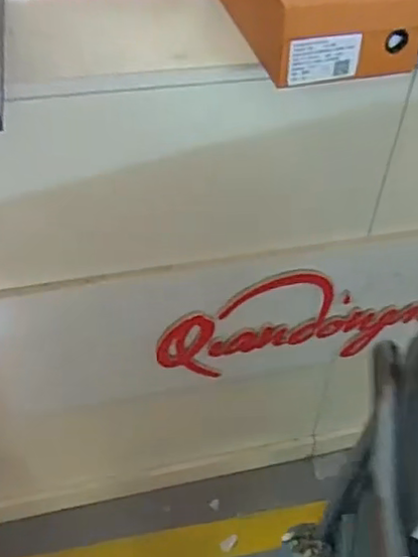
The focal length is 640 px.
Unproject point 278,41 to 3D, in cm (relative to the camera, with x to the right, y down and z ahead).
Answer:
(7.3, -24.1, 68.7)

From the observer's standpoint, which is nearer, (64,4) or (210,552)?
(64,4)

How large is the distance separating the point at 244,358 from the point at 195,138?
1.737 ft

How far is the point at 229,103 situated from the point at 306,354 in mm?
622

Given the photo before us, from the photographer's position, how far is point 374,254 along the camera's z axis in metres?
1.03

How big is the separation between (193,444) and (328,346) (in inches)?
14.38

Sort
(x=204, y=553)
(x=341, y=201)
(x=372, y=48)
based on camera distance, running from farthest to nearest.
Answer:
(x=204, y=553) → (x=341, y=201) → (x=372, y=48)

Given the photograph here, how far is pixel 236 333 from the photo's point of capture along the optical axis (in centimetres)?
106.2

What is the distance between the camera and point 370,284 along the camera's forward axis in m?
1.07

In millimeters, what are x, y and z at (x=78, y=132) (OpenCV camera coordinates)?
(-183, -203, 949)

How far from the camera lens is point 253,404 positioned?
1.39m

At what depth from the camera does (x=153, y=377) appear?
125.9cm

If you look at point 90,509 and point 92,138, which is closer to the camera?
point 92,138

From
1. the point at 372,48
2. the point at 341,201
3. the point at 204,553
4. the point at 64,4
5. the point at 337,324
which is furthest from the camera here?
the point at 204,553

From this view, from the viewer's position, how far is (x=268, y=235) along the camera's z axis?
1.05m

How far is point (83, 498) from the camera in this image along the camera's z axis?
1.37 metres

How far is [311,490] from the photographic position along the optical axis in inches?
57.21

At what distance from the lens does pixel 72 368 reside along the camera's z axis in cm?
114.1

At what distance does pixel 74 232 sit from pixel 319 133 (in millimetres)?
398

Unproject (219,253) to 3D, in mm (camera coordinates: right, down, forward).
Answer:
(17, -39, 1059)

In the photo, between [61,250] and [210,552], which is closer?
[61,250]

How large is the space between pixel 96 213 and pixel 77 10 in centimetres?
27.3

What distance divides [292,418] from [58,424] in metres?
0.52
